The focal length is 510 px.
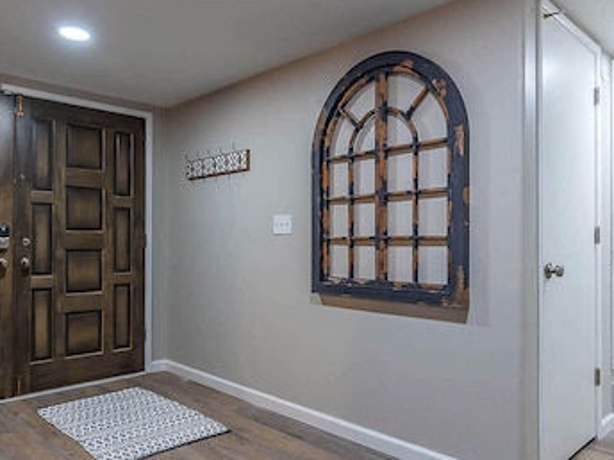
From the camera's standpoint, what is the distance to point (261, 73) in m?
3.47

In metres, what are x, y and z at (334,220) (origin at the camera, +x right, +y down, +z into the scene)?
(0.17, -0.05, 2.93)

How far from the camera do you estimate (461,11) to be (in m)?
2.34

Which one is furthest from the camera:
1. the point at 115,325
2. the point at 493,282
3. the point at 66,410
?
the point at 115,325

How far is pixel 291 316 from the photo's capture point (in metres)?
3.20

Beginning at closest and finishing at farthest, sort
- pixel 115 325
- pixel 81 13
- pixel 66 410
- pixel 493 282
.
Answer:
pixel 493 282, pixel 81 13, pixel 66 410, pixel 115 325

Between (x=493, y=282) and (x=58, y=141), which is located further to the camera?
(x=58, y=141)

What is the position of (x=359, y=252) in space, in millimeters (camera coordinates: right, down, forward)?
(294, 124, 2766)

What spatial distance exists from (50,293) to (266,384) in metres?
1.72

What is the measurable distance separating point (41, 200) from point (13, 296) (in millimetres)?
690

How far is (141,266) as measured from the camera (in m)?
4.26

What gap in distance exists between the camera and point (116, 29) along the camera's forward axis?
2792 millimetres

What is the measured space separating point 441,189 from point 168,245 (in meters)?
2.70

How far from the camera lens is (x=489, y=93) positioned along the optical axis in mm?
2232

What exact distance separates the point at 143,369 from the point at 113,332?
428 millimetres

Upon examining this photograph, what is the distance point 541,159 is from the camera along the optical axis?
88.1 inches

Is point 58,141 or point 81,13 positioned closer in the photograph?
point 81,13

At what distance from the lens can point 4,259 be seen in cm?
358

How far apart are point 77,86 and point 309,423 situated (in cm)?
286

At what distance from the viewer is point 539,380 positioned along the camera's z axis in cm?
218

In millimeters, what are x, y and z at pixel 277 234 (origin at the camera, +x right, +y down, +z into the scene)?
(-180, 32, 3331)

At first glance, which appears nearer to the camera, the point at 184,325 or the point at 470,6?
the point at 470,6

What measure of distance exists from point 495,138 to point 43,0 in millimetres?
2156
